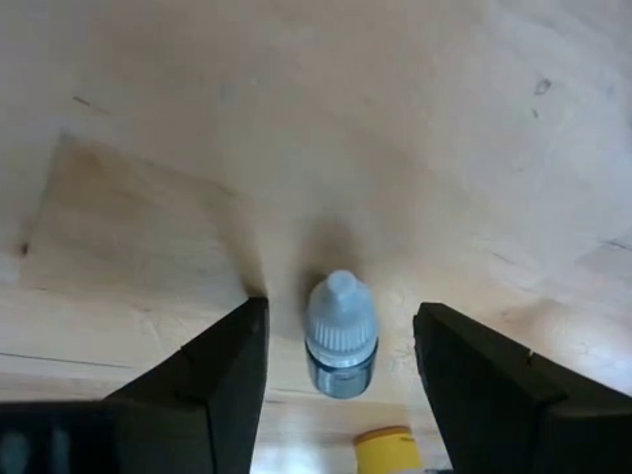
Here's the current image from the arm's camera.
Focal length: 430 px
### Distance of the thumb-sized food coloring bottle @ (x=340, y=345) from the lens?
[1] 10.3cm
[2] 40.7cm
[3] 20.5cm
[1]

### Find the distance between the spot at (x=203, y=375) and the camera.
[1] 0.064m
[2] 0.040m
[1]

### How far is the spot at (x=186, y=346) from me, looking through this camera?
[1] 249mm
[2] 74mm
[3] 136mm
[2]

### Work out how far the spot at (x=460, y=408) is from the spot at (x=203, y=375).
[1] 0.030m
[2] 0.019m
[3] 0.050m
[3]

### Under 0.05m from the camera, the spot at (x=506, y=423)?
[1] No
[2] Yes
[1]

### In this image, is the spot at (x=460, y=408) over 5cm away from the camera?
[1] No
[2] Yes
[2]

